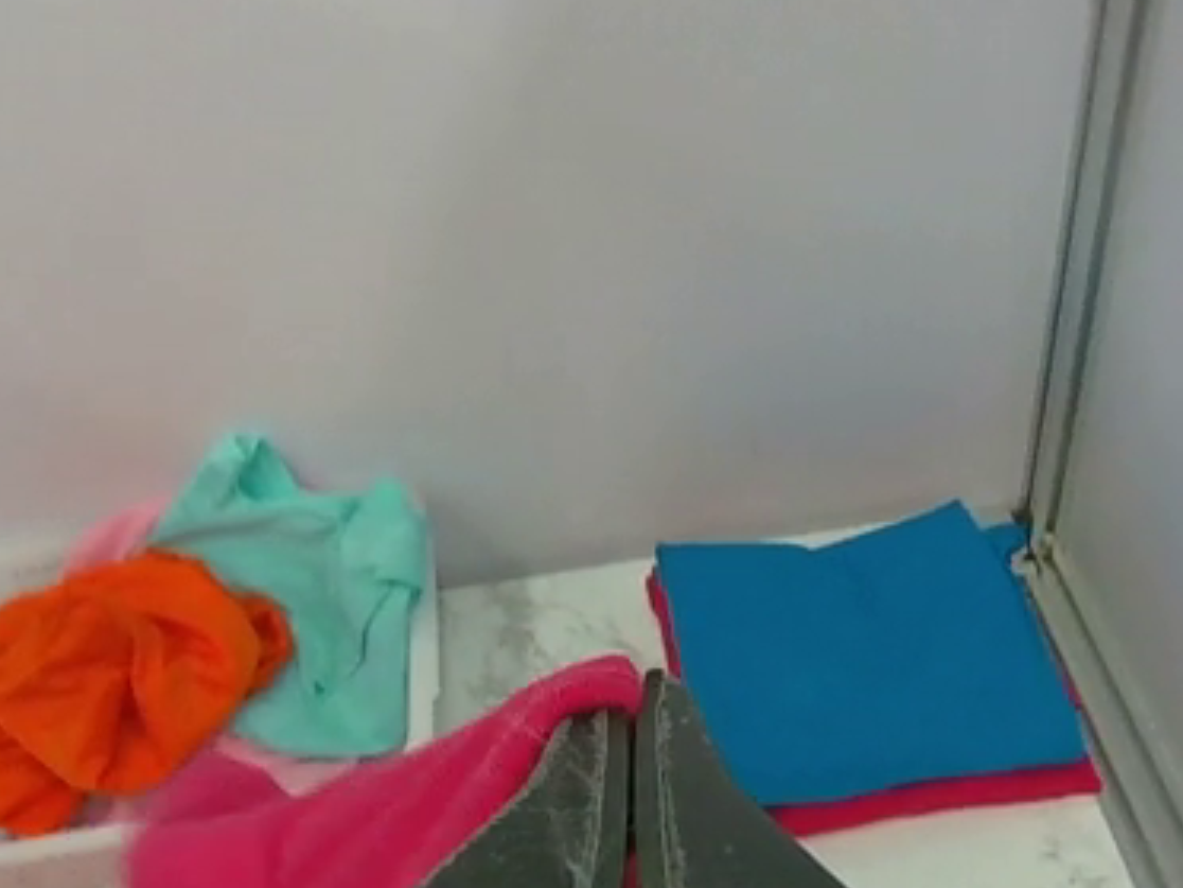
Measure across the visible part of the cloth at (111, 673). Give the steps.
True size ≈ 14.1 cm
Endpoints: (69, 578), (160, 781)
Apparent size = √((160 − 69)² + (781 − 578)²) = 222 px
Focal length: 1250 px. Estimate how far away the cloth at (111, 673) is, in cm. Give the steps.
Distance from the camera = focal length × true size ÷ apparent size = 1250 × 14.1 ÷ 222 = 79.4 cm
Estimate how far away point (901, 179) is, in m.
0.757
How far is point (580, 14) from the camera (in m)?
0.666
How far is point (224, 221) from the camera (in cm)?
72.4
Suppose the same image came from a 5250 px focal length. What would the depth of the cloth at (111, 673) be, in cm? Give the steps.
Distance from the camera = focal length × true size ÷ apparent size = 5250 × 14.1 ÷ 222 = 333.4 cm
